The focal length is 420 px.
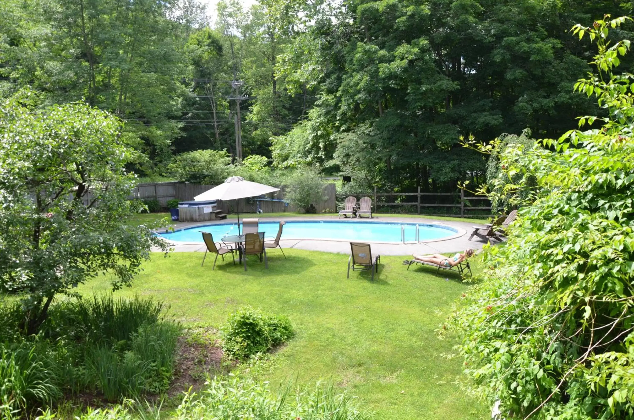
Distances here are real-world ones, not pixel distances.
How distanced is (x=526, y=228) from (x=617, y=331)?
788mm

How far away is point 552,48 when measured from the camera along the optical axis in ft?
62.8

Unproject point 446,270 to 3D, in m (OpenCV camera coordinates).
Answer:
(2.82, 1.31, 9.10)

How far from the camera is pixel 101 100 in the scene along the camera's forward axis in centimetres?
1972

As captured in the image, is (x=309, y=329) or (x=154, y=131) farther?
(x=154, y=131)

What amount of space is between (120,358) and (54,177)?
235 cm

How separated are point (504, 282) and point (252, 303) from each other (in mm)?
4828

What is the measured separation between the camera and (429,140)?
21016 mm

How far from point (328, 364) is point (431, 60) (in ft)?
55.0

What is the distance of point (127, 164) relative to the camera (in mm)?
26969

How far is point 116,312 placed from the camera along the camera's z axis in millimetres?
5336

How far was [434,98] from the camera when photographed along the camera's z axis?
1875 cm

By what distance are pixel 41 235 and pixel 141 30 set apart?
62.7 ft

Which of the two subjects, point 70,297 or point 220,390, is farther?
point 70,297

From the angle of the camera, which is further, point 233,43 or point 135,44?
point 233,43

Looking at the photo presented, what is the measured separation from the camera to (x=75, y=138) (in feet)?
16.6

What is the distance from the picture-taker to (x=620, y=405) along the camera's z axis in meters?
1.97

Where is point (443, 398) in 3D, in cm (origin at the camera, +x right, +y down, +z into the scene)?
(127, 190, 424)

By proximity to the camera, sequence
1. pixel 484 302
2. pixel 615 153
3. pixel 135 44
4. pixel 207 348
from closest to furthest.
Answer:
pixel 615 153
pixel 484 302
pixel 207 348
pixel 135 44

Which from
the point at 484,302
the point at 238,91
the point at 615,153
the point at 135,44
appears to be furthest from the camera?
the point at 238,91

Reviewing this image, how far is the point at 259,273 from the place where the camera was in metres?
9.09

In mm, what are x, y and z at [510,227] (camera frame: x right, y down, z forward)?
(1460, 133, 3172)

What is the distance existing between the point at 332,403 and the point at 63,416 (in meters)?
2.44
